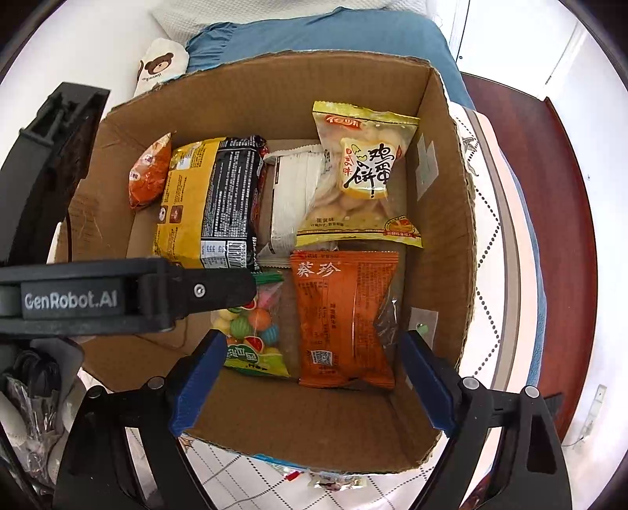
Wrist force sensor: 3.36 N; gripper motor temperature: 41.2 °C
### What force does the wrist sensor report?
3.36 N

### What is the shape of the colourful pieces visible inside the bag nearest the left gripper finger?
Round, like balls

### Checking: how far is the yellow egg-biscuit bag at (365, 176) from my camera right now?
14.4 centimeters

### I want to know how far the yellow-black noodle pack at (208, 204) is from the camera.
19.3 centimeters

### Determine whether the cardboard box at (439, 243) is positioned farther from the camera than the orange snack pack at (345, 314).
No

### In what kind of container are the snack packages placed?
An open cardboard box

### At what distance from the camera does the fruit-candy bag at (251, 333) appear?
17.5 centimeters

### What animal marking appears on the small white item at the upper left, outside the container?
A brown bear face

